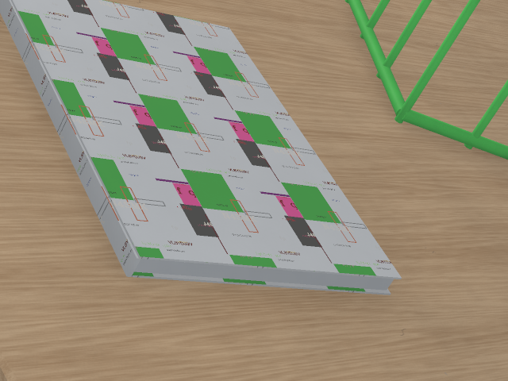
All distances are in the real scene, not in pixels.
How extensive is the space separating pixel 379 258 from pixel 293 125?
0.10 meters

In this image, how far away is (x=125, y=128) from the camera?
1.778 ft

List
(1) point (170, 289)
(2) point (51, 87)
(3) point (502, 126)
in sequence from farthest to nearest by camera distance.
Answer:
1. (3) point (502, 126)
2. (2) point (51, 87)
3. (1) point (170, 289)

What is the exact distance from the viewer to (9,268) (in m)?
0.45

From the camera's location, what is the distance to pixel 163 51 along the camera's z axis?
62.0cm

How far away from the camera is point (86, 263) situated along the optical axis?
0.47 m

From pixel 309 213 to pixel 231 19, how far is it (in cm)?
19.8

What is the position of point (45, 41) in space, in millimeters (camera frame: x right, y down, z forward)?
(-96, -68, 571)

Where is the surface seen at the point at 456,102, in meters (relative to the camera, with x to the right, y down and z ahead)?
(0.127, -0.055, 0.779)

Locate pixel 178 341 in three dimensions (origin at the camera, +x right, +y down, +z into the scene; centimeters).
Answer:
(-2.8, 5.6, 45.8)

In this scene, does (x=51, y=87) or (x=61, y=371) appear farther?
(x=51, y=87)

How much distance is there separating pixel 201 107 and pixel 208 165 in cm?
5.0

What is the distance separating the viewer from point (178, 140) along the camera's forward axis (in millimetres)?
555

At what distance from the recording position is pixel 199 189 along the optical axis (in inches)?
20.87

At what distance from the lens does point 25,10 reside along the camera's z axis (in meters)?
0.58

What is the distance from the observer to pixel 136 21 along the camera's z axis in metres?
0.63

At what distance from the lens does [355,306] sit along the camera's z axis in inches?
21.04

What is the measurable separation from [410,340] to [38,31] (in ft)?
0.72

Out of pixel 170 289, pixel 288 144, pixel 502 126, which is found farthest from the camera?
pixel 502 126

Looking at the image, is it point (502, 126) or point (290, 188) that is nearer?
point (290, 188)

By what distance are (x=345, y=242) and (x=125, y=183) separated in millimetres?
107

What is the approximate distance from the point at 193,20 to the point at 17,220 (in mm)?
227

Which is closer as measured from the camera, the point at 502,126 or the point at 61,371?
the point at 61,371
